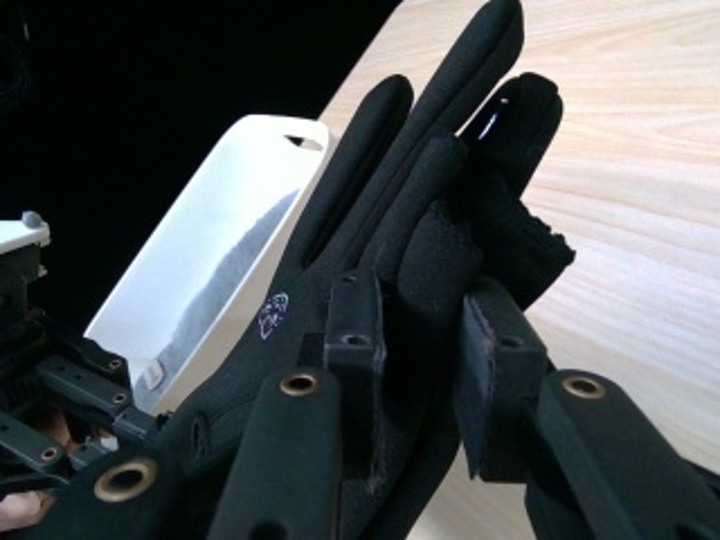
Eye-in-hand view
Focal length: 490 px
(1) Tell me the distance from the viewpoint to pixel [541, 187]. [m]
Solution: 0.315 m
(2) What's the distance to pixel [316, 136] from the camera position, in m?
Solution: 0.376 m
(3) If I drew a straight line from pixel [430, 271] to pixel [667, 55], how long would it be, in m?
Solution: 0.306 m
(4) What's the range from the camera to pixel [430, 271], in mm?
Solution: 93 mm
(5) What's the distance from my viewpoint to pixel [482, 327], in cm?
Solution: 8.0 cm
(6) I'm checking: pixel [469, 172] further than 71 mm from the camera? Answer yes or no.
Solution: yes
